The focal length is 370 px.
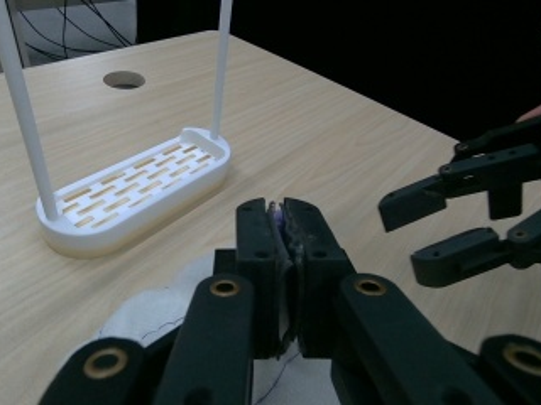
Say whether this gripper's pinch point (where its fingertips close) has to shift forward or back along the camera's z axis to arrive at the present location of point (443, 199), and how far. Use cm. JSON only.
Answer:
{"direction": "forward", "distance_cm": 11.3}

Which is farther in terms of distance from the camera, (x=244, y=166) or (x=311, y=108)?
(x=311, y=108)

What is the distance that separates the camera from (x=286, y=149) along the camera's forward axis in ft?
1.280

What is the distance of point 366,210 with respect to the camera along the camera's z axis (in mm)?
343

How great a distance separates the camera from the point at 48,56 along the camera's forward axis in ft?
5.675

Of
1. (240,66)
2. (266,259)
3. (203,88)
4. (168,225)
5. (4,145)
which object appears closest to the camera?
(266,259)

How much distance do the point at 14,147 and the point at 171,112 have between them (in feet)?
0.519

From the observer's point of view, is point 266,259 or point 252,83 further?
point 252,83

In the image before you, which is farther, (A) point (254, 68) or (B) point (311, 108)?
(A) point (254, 68)

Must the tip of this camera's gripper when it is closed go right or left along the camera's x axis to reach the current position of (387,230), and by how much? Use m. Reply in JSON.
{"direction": "right", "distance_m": 0.072}

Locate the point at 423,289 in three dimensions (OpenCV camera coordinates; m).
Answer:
(0.116, 0.066, 0.287)

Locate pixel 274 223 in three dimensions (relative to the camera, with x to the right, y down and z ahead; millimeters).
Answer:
(1, 6, 101)

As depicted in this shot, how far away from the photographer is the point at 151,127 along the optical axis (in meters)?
0.372

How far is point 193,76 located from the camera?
478 mm

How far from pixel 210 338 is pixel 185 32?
150.8 cm

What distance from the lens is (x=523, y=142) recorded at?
0.739 ft

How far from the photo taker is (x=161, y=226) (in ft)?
0.909

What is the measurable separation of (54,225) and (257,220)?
18.9 centimetres

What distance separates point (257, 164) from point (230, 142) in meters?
0.042

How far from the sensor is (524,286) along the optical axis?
312 mm

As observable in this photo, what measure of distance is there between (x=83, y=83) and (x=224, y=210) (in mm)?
255

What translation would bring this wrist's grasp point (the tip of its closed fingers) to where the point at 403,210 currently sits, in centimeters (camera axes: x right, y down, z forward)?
(7.8, -0.3, 11.4)

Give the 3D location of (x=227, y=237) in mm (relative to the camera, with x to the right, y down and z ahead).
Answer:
(-34, 27, 284)

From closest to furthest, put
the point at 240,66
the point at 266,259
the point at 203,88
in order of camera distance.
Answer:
1. the point at 266,259
2. the point at 203,88
3. the point at 240,66

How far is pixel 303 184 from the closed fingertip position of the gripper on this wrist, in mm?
242

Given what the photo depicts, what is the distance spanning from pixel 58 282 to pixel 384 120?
414 millimetres

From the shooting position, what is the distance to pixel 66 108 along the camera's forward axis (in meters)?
0.368
